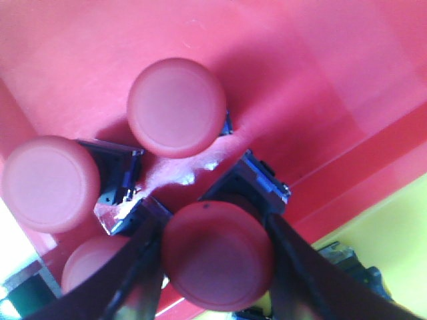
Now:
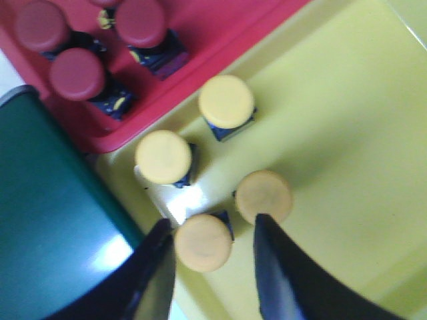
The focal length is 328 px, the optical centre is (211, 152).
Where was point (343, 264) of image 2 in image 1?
out of view
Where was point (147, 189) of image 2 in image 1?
out of view
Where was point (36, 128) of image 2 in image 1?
out of view
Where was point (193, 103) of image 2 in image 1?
hidden
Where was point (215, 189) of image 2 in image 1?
out of view
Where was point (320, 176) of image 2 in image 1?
out of view
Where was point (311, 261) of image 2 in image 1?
on the gripper
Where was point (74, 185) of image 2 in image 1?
out of view
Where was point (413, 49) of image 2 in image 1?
out of view
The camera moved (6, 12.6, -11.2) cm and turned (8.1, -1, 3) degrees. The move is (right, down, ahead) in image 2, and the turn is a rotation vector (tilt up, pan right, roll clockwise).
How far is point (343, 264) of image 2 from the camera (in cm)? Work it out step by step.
In image 1: out of view, so can't triangulate
Estimated depth ≈ 28.0 cm
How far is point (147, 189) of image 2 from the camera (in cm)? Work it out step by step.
In image 1: out of view, so can't triangulate
Estimated depth ≈ 29.9 cm
